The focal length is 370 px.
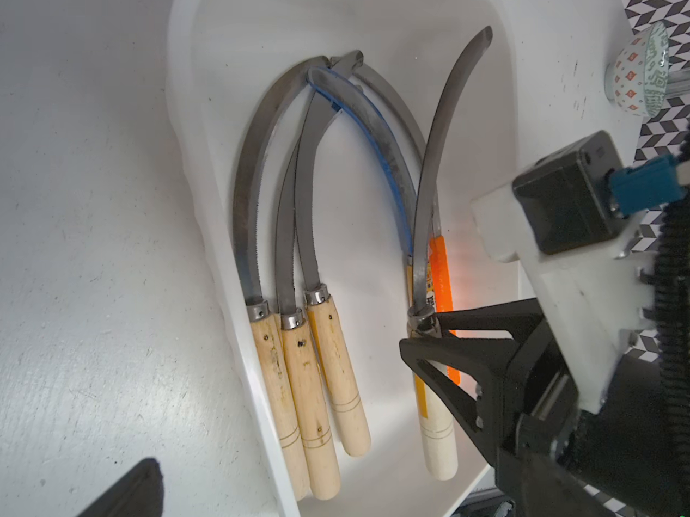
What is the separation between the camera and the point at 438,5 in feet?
0.777

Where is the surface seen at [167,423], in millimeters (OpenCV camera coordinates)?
(-108, 94, 215)

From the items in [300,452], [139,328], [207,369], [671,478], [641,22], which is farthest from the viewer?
[641,22]

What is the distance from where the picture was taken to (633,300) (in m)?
0.147

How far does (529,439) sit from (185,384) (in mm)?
185

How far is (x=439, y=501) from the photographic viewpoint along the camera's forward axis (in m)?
0.301

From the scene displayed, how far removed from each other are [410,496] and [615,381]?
0.211 meters

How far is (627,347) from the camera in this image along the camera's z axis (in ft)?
0.512

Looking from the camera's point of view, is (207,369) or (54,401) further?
(207,369)

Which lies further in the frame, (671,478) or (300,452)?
(300,452)

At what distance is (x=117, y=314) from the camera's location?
0.192m

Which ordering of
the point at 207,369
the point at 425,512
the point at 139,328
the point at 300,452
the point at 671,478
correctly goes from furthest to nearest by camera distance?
the point at 425,512, the point at 300,452, the point at 207,369, the point at 139,328, the point at 671,478

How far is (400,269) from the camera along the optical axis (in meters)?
0.335

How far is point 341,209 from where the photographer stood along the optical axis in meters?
0.286

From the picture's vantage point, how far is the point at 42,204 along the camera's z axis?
16.6 centimetres

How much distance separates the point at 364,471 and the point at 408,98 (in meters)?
0.299

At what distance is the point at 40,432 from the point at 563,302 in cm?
24.9

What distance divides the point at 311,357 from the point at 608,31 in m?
0.647

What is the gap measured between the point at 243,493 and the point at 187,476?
4.8cm

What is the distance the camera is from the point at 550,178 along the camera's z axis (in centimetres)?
13.7

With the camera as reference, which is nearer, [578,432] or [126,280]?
[578,432]

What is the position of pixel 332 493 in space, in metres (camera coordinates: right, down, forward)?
(-0.010, 0.162, 0.270)

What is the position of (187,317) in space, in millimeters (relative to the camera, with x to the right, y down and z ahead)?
(-96, 34, 217)
